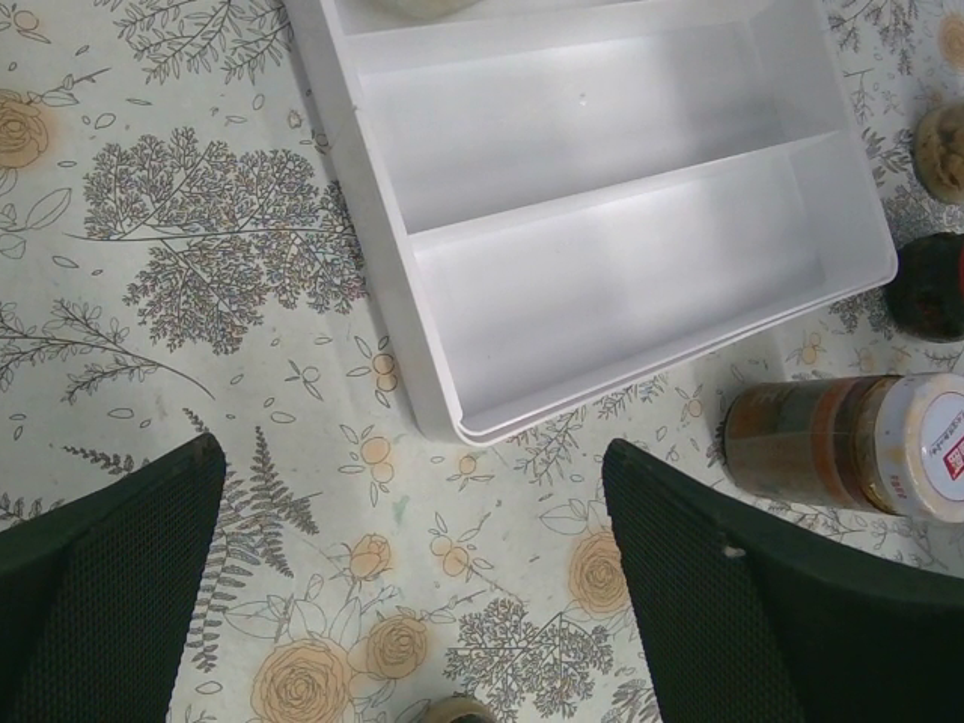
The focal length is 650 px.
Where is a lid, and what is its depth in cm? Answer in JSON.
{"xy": [939, 436], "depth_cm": 25.5}
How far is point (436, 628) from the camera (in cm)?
27.6
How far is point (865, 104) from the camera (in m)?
0.40
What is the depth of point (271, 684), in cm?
25.1
